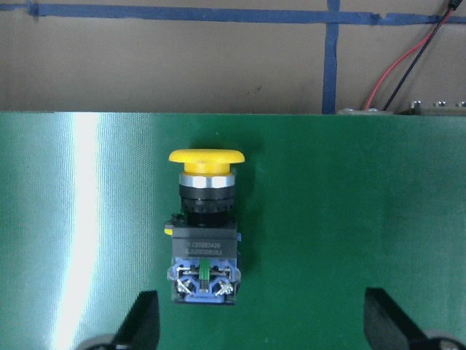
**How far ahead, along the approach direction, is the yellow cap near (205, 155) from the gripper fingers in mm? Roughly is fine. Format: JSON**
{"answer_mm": 24}

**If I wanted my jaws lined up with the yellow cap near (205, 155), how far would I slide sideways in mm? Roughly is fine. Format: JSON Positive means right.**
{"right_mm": -27}

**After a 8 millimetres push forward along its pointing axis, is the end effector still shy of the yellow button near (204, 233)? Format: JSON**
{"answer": true}

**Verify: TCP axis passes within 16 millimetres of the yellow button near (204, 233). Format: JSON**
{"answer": false}

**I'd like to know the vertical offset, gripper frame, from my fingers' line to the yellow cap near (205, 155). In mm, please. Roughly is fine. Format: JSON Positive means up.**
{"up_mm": 66}

